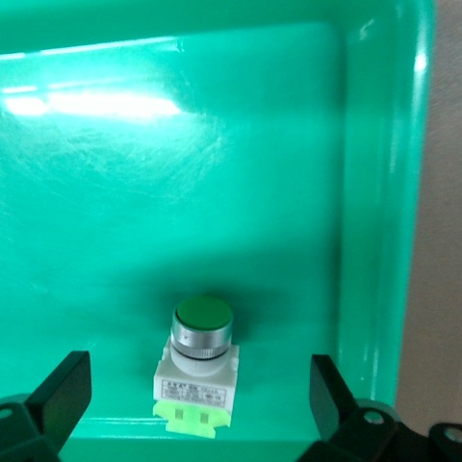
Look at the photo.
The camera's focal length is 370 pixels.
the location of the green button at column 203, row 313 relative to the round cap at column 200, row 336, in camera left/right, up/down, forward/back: 0.1 cm to the right, 0.8 cm up and 0.8 cm forward
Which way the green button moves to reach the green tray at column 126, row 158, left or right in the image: left.
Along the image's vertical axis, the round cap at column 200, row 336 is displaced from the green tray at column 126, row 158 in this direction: down.
